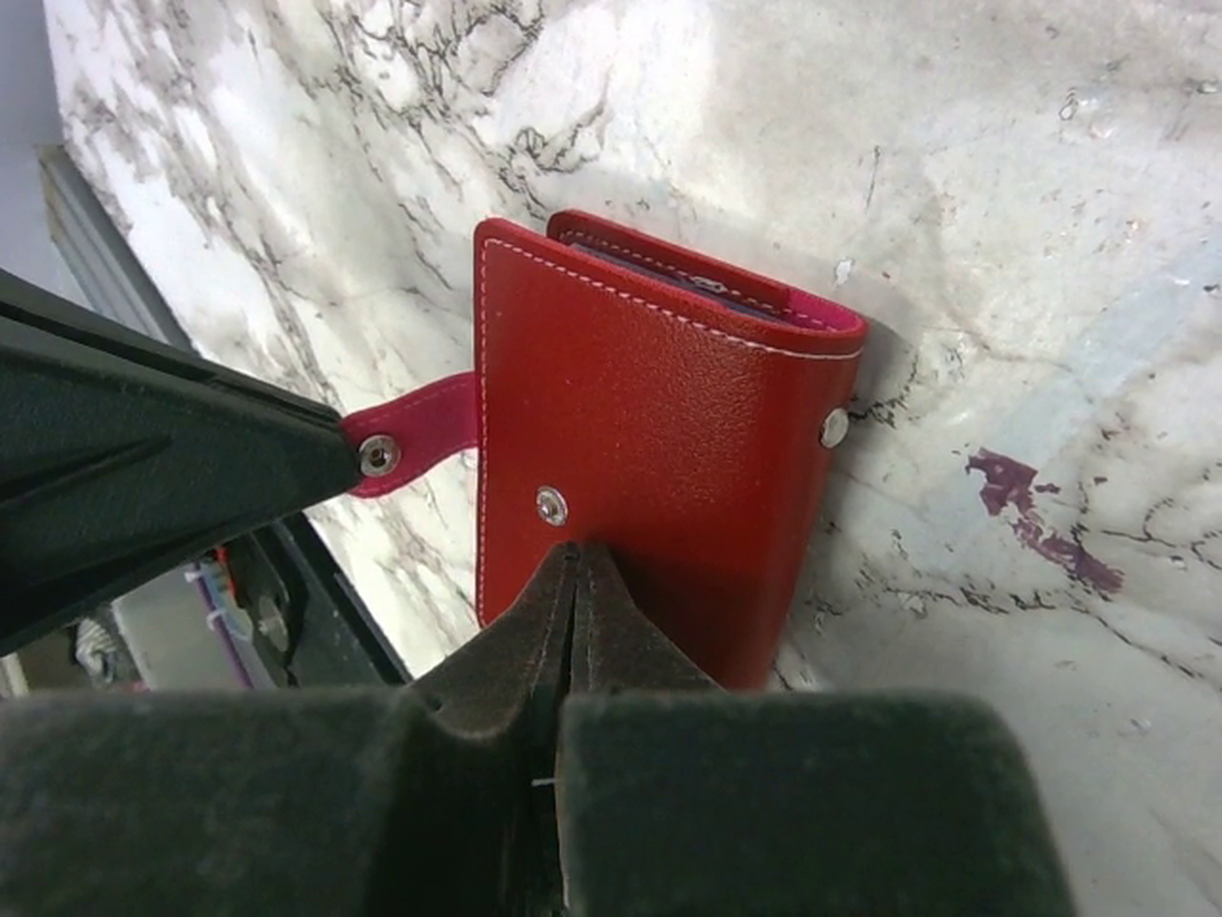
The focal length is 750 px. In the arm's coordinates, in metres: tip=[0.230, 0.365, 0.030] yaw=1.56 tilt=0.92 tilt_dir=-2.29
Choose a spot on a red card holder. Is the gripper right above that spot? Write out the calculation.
Red card holder: at (663, 390)
Spot straight below the gripper: (657, 531)
Error right in the image ~ 0.021 m
Error up in the image ~ 0.038 m
Image right, in the arm's axes = (cos(yaw), sin(yaw)) = (cos(1.56), sin(1.56)) = (0.011, 1.000)
Image up, in the arm's axes = (-sin(yaw), cos(yaw)) = (-1.000, 0.011)
Move = error right * image right + error up * image up = 0.021 * (0.011, 1.000) + 0.038 * (-1.000, 0.011) = (-0.038, 0.021) m
Target = tip + move = (0.230, 0.365) + (-0.038, 0.021) = (0.192, 0.386) m
Distance to move = sqrt((-0.038)**2 + 0.021**2) = 0.043 m
Lined up (within 0.02 m)? 0.043 >= 0.02, so no
